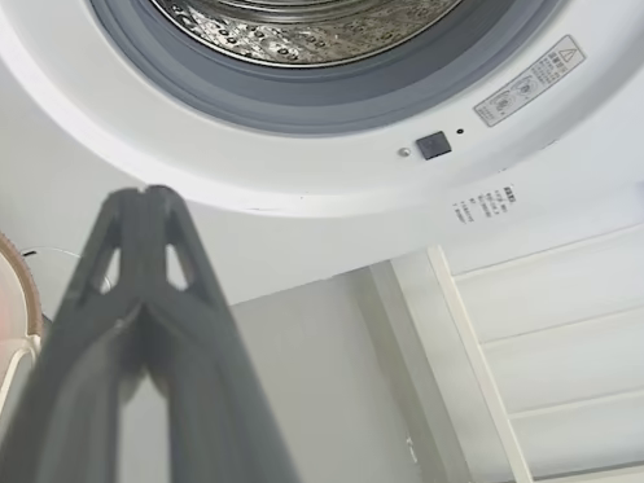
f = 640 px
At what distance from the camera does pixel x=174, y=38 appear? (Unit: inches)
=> Its depth is about 18.9 in.
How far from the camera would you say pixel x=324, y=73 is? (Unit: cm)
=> 53.4 cm from the camera.
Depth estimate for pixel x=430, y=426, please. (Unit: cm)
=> Estimated at 207.6 cm.
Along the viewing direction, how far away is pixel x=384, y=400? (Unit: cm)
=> Its depth is about 183.9 cm.
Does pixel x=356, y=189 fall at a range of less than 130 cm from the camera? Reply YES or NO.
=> YES
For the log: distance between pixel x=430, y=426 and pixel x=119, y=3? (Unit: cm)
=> Around 184.6 cm.
